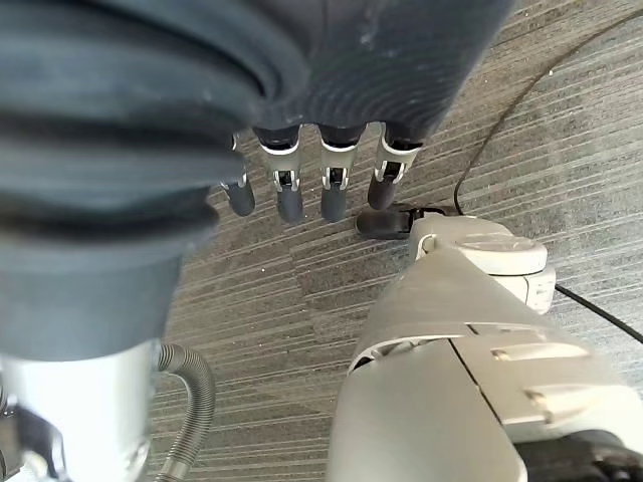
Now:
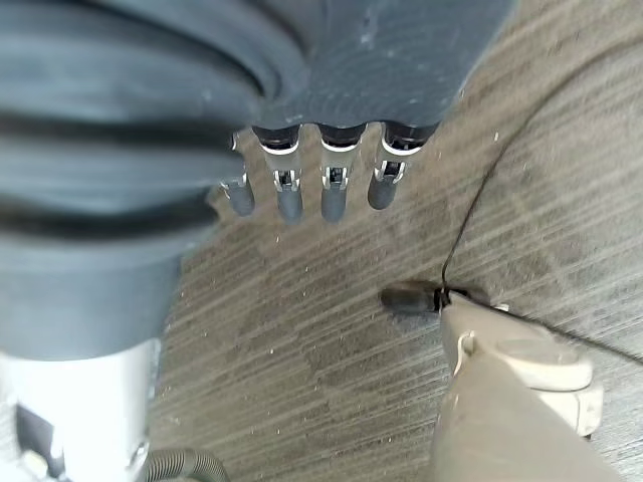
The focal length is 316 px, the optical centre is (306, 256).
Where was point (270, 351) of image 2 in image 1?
[262, 270]
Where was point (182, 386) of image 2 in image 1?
hidden
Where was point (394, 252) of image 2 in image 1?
[411, 184]
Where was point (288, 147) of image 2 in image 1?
on the gripper
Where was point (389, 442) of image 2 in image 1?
hidden
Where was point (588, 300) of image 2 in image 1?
[592, 262]
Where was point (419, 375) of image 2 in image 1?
hidden
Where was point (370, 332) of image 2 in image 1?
[368, 264]
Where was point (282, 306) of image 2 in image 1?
[281, 225]
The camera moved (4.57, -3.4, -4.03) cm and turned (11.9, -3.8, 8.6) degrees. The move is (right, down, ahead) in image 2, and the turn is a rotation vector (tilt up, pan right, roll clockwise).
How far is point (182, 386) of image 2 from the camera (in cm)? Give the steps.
Match in image 1: hidden, so can't triangulate
Depth by eye ≈ 80.6 cm
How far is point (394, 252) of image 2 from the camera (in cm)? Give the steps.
Match in image 1: (411, 184)
Lens distortion: small
With the camera's turn undone = (411, 184) rotated by (-11.9, 3.8, -8.6) degrees = (424, 234)
Shift in x = 424 - 394 = 30 px
Pixels from centre = 424 - 306 = 118 px
Depth = (focal length · move right - pixels from centre · move ahead) / shift = (316 · 4.57 - 118 · (-4.03)) / 30 = (1444.12 - (-475.54)) / 30 = 1919.66 / 30 = 64.0 cm
